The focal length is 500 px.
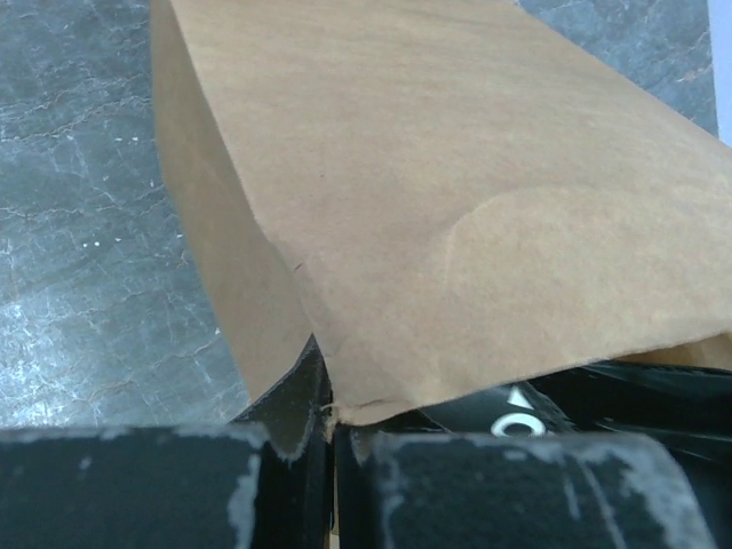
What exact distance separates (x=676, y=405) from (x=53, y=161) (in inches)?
14.25

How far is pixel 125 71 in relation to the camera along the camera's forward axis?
333 millimetres

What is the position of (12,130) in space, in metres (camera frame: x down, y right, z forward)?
(-0.092, -0.228, 0.304)

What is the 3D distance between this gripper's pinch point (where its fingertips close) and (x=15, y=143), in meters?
0.287

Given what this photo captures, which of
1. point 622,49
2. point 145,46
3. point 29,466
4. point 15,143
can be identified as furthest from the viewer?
point 622,49

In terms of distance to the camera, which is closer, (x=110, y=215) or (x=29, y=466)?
(x=29, y=466)

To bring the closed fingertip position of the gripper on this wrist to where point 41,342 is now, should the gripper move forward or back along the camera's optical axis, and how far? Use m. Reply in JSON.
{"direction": "forward", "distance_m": 0.167}

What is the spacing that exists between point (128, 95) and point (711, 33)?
0.673 m

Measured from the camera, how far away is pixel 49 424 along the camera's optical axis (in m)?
0.325

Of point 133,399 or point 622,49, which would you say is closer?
point 133,399

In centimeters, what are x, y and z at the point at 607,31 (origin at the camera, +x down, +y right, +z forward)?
(-26.0, 25.8, 53.9)

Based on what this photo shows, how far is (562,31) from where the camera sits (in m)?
0.510

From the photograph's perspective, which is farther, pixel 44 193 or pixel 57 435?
pixel 44 193

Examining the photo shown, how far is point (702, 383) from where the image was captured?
158 mm

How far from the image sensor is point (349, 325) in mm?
103

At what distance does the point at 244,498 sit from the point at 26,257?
0.352 m

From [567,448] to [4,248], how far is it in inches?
14.47

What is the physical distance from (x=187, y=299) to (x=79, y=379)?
3.50 inches

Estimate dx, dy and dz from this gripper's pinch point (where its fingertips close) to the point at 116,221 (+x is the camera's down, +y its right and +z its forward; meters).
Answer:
(-0.056, -0.164, 0.184)

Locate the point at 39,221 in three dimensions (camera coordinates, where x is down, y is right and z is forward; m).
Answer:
(-0.035, -0.215, 0.313)

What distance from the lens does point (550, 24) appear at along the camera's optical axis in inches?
19.80

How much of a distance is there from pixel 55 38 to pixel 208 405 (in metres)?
0.274

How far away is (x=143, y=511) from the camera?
30mm

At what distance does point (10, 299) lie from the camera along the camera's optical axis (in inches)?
12.08

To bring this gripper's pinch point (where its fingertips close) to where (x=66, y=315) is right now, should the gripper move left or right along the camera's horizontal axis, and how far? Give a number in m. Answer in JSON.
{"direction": "left", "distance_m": 0.192}

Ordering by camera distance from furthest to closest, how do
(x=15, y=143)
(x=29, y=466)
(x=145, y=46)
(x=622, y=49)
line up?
(x=622, y=49)
(x=145, y=46)
(x=15, y=143)
(x=29, y=466)

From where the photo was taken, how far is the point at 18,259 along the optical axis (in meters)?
0.308
